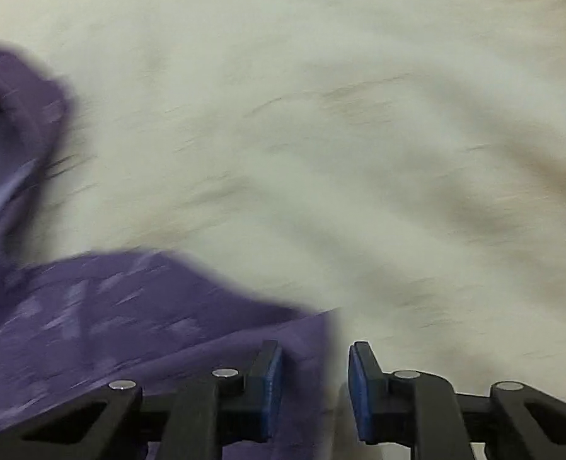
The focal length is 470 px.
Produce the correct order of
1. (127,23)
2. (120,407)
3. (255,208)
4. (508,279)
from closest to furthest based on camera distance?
(120,407) → (508,279) → (255,208) → (127,23)

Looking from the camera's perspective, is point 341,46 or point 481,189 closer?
point 481,189

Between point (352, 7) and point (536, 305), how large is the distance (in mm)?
212

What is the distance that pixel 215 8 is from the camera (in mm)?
315

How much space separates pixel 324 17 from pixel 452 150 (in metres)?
0.134

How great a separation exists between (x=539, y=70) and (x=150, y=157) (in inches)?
8.31

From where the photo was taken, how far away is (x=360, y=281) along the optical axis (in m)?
0.180

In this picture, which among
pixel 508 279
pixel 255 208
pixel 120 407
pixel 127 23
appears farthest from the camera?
pixel 127 23

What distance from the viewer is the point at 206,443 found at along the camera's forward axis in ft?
0.229

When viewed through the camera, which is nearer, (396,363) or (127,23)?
(396,363)

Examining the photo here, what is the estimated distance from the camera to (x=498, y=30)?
0.223m

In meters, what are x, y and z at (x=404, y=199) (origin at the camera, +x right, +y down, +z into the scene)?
(0.051, -0.013, 0.192)

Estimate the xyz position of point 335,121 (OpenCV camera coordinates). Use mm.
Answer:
(25, -53, 225)

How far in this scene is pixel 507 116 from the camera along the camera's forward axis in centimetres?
19.2

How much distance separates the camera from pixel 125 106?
28.5 centimetres

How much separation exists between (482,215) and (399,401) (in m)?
0.108

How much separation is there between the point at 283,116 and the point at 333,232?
0.075 meters

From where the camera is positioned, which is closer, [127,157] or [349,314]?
[349,314]

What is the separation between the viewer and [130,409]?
8.4 cm

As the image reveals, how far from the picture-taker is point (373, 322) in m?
0.169

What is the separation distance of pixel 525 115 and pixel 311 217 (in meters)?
0.109

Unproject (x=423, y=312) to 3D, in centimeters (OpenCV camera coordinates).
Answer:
(5.1, 3.0, 16.4)

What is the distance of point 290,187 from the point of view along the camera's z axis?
8.38 inches
